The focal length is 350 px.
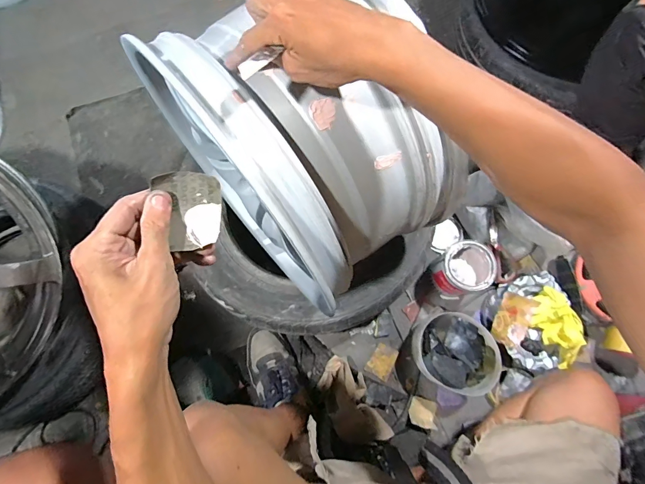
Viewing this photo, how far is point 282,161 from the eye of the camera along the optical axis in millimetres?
342

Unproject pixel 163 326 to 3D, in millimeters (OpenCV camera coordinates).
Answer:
(-116, 62, 256)

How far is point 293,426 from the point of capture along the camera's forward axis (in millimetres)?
632

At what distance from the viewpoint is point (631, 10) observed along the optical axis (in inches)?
20.13

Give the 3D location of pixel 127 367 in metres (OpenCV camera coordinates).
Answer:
(-0.133, 0.086, 0.241)

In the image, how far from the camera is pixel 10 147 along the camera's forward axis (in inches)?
35.48

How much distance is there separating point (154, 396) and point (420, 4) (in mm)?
1151

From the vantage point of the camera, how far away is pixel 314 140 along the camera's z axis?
0.372 metres

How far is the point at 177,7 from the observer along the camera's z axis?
3.580 ft

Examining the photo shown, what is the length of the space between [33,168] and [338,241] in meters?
0.896

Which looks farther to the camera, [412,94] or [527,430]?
[527,430]

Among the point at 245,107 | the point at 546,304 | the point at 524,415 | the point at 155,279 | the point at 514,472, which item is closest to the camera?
the point at 155,279

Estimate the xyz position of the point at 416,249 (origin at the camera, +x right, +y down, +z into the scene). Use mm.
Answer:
(183, 14, 685)

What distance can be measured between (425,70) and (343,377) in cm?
62.1

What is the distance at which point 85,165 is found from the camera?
0.909 metres

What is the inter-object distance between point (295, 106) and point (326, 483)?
45.9 cm

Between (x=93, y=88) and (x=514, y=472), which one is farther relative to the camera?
(x=93, y=88)

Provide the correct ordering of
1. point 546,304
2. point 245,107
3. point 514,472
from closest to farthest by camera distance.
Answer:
1. point 245,107
2. point 514,472
3. point 546,304

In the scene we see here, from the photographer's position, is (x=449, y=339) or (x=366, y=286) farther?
(x=449, y=339)

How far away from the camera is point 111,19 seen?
40.82 inches

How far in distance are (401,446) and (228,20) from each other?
79.5 centimetres

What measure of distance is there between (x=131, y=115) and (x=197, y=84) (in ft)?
2.808

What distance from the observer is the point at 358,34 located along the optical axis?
28.3 centimetres
